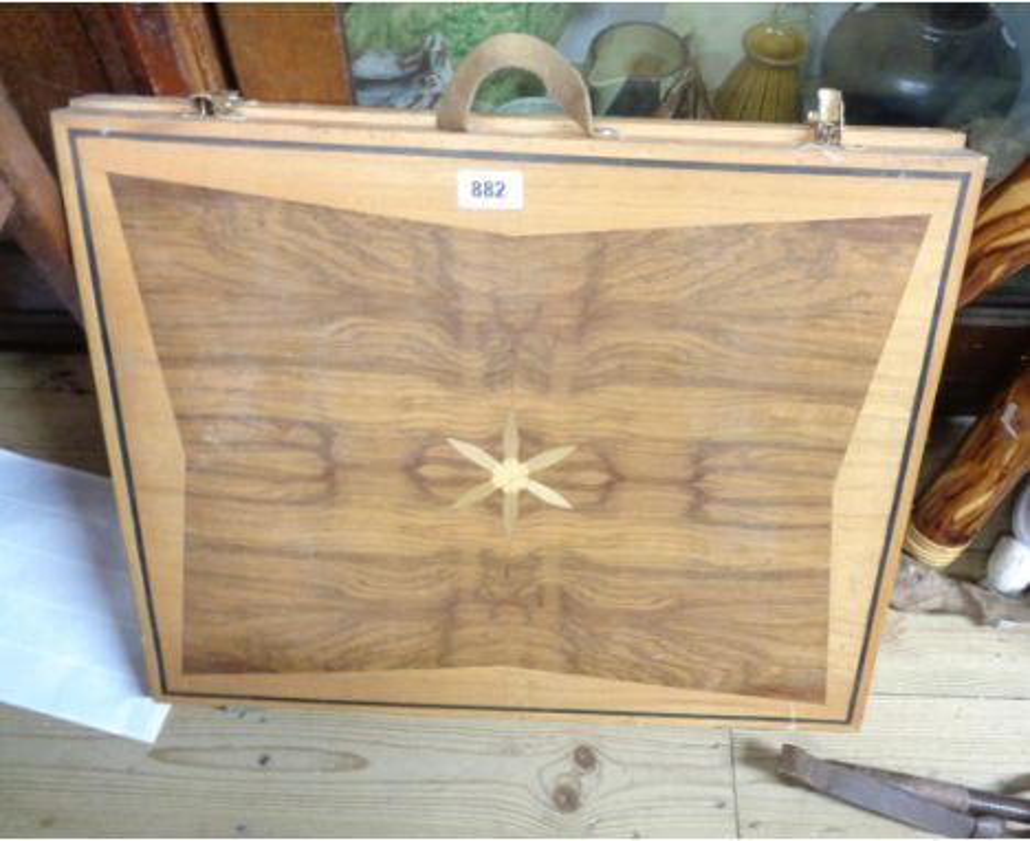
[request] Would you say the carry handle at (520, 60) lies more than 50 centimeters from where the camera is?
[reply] Yes
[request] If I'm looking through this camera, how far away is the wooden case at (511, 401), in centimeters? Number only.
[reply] 84.0
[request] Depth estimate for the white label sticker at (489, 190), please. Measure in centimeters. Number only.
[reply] 78.2
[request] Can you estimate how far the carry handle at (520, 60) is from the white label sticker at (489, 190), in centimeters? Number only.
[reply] 7.1
